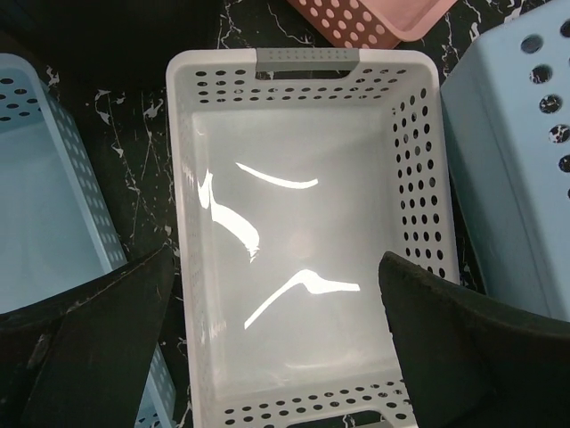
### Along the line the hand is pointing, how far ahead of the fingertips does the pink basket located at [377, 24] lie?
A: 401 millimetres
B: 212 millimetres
B

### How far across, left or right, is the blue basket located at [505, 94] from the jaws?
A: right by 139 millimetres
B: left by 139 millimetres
A

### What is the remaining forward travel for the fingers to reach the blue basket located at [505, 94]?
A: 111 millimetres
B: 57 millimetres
A

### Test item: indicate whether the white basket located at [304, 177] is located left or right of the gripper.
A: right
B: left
A

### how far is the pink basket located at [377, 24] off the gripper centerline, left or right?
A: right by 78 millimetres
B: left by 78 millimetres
A

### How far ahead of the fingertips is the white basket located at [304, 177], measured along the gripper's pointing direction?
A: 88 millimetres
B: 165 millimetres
B

